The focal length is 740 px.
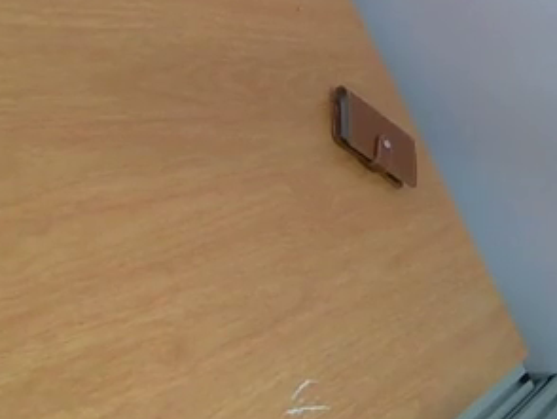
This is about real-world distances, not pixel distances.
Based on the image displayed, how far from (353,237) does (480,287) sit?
0.206m

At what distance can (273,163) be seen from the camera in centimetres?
63.2

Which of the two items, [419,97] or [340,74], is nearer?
[340,74]

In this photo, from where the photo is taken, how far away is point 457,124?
0.873 metres

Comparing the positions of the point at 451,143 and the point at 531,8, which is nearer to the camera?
the point at 531,8

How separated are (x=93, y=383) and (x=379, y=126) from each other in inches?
17.05

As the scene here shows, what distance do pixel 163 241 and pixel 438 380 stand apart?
305 mm

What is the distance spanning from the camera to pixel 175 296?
0.495m

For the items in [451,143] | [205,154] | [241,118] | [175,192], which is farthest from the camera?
[451,143]

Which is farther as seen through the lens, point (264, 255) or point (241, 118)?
point (241, 118)

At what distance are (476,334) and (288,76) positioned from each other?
31.6 centimetres

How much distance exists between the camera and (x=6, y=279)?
409 mm

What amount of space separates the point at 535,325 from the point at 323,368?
15.13 inches

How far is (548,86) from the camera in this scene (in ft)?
2.656

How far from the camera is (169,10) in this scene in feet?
2.023

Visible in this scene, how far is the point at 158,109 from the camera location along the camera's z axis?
1.823 feet

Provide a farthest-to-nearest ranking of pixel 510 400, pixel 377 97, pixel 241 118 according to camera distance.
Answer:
pixel 377 97 > pixel 510 400 > pixel 241 118

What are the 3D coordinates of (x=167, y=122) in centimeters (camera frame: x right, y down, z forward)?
(-8.4, -6.7, 55.7)

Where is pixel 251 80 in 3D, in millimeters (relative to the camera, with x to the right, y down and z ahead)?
(-25, -117, 661)

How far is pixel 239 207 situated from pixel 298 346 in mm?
112

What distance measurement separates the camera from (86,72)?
0.516 meters

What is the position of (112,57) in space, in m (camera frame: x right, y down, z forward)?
(-0.124, -0.114, 0.541)

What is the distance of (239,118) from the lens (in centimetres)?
62.6
